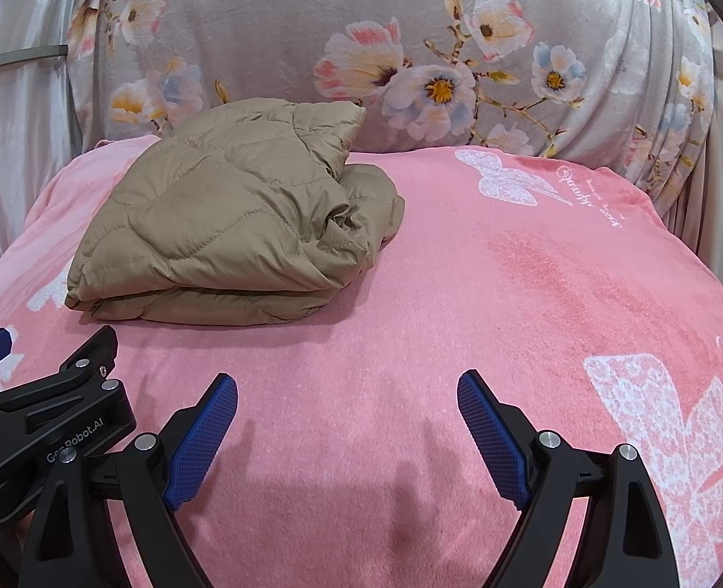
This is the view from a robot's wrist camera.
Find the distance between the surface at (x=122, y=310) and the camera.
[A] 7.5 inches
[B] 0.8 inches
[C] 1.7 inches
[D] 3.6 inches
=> [A]
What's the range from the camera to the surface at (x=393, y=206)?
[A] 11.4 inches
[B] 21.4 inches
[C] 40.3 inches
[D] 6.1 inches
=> [A]
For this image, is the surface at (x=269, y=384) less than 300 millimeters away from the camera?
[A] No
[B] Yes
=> [B]
